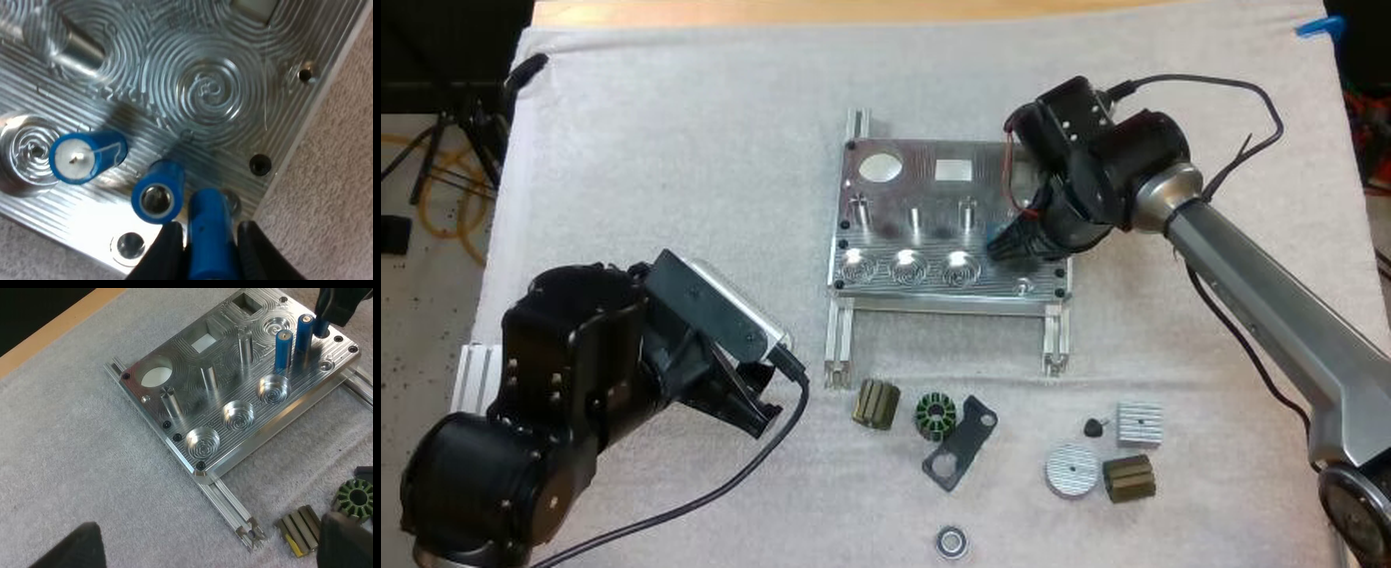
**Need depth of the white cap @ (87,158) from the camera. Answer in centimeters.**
12.4 centimeters

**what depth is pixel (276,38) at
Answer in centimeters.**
16.7 centimeters

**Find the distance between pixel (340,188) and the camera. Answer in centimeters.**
23.0 centimeters

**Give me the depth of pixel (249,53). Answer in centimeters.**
16.8 centimeters

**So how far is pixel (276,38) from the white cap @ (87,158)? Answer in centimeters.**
10.3 centimeters

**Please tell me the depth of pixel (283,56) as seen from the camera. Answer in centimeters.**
16.8 centimeters

